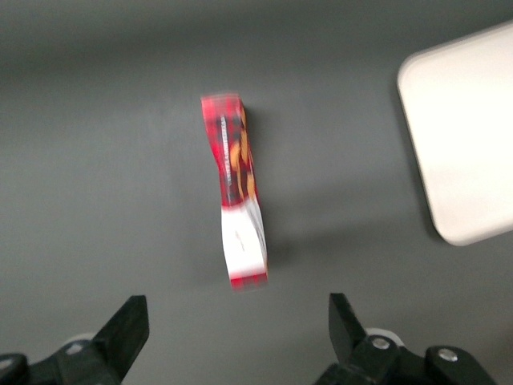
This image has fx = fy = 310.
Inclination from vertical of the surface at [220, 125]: 85°
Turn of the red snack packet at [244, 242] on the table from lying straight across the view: 80°
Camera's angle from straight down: 7°
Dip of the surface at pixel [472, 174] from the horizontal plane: 0°
